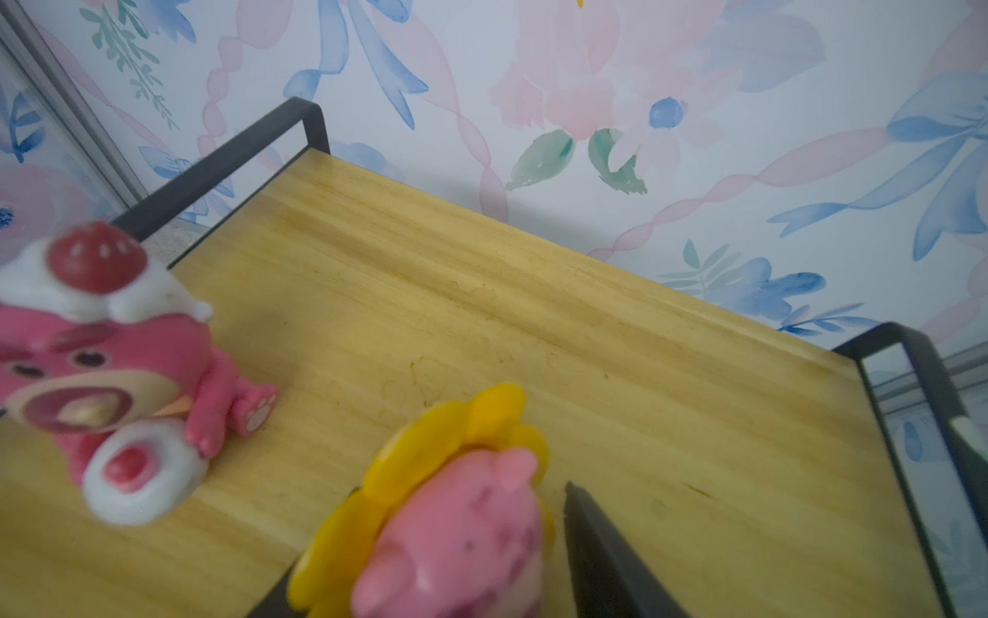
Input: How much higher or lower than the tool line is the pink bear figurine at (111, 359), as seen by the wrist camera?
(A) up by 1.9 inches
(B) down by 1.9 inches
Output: A
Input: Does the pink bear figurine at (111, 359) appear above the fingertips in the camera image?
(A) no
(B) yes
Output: B
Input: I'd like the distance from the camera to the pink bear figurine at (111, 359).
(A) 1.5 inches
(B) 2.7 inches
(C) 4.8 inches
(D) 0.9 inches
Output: B
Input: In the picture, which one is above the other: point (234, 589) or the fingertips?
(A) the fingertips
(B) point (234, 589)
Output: A
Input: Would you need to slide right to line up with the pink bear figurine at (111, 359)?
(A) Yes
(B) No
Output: B
